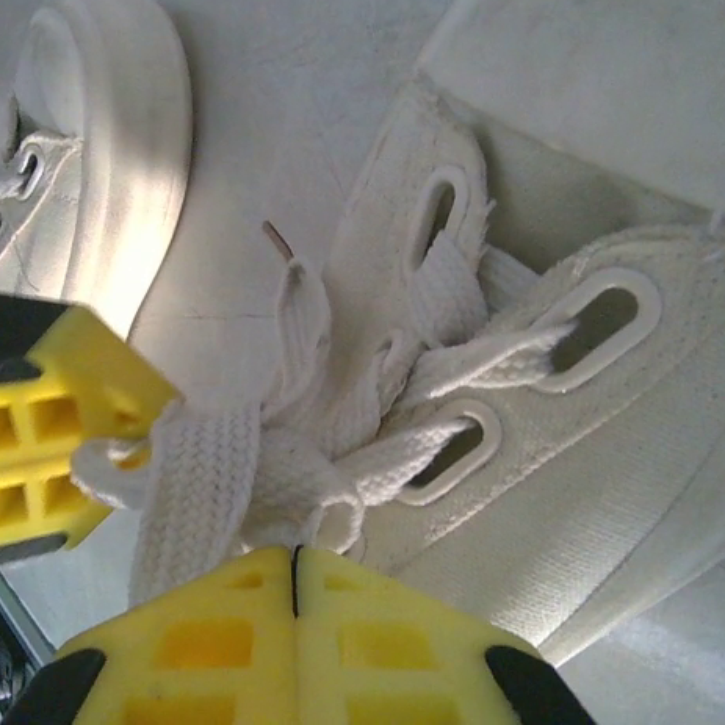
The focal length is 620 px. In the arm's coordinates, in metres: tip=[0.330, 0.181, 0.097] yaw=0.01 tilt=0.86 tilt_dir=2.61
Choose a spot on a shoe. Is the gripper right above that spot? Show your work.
Shoe: pixel (69, 223)
Where the gripper would land: (407, 532)
Gap right in the image ≈ -0.165 m
Gap up in the image ≈ 0.078 m
Image right, in the arm's axes = (cos(yaw), sin(yaw)) = (cos(0.01), sin(0.01)) = (1.000, 0.010)
Image up, in the arm's axes = (-sin(yaw), cos(yaw)) = (-0.010, 1.000)
Move = gap right * image right + gap up * image up = -0.165 * (1.000, 0.010) + 0.078 * (-0.010, 1.000) = (-0.166, 0.076) m
Goal = tip + move = (0.330, 0.181) + (-0.166, 0.076) = (0.164, 0.257) m
Distance to move = sqrt((-0.166)^2 + 0.076^2) = 0.183 m
Lined up (within 0.02 m)? 0.183 >= 0.02, so no
